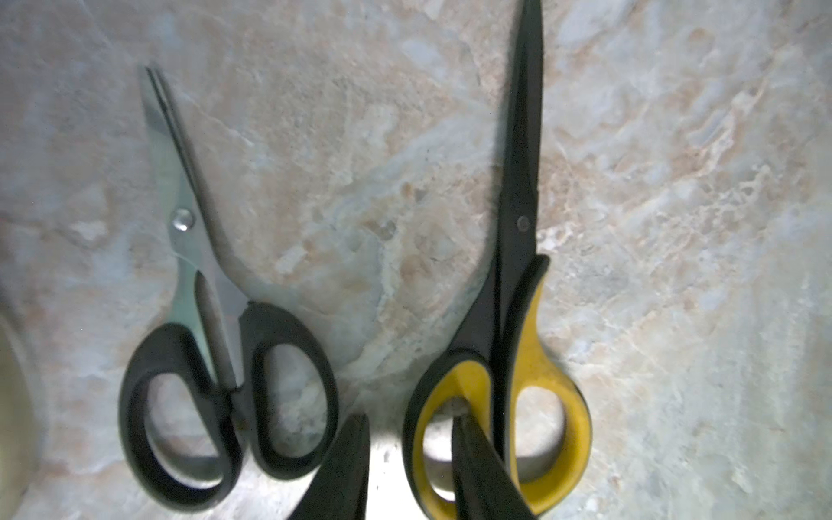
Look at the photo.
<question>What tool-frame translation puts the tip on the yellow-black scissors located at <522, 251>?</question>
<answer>right by 37 mm / up by 48 mm / forward by 26 mm</answer>
